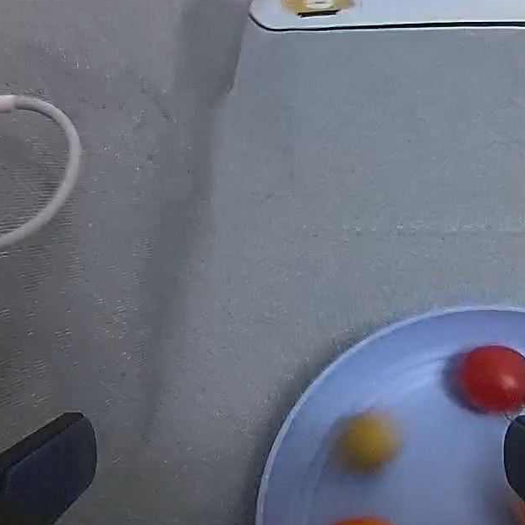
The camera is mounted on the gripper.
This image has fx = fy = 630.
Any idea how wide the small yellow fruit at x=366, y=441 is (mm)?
27 millimeters
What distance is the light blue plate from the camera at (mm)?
252 millimeters
